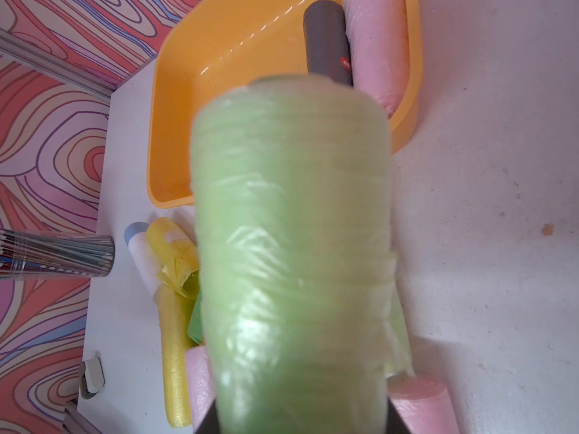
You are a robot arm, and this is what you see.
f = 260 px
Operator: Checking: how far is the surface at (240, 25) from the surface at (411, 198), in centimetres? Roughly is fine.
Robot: It comes to 32 centimetres.
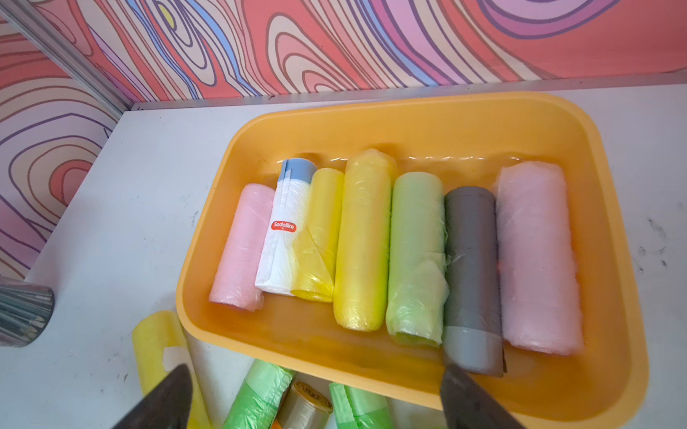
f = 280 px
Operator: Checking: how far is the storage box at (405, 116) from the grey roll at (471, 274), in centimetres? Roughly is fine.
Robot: It comes to 16 centimetres.
